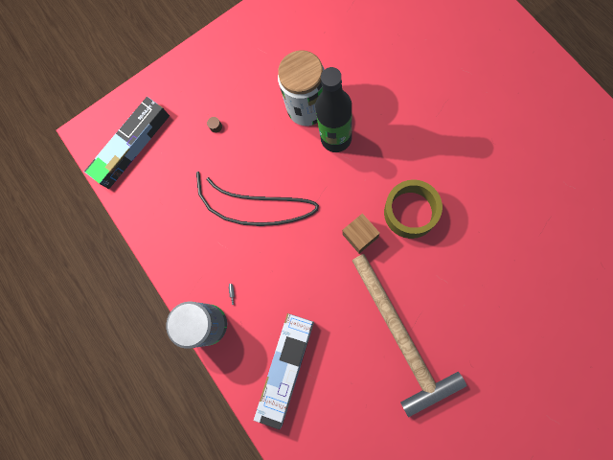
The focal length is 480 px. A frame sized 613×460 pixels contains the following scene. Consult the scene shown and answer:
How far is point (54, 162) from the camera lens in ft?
6.488

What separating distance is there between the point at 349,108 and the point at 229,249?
0.338 meters

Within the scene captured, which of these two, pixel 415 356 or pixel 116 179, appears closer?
pixel 415 356

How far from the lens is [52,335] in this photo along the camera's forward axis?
6.021 feet

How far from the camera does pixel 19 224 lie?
1938mm

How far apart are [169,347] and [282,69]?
1.302 meters

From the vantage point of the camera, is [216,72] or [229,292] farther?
[216,72]

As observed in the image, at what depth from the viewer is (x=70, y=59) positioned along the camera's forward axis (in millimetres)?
2065

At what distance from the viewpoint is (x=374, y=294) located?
82.9 centimetres

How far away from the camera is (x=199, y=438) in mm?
1712

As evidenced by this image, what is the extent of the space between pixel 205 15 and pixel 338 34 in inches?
51.44

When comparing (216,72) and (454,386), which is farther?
(216,72)

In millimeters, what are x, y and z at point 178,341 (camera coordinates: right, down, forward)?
(-203, 177, 758)

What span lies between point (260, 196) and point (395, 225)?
0.258 meters

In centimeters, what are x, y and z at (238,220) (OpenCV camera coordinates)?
(-12.8, -1.7, 89.5)

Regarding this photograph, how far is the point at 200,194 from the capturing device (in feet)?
2.994

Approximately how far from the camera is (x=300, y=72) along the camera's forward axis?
795 millimetres
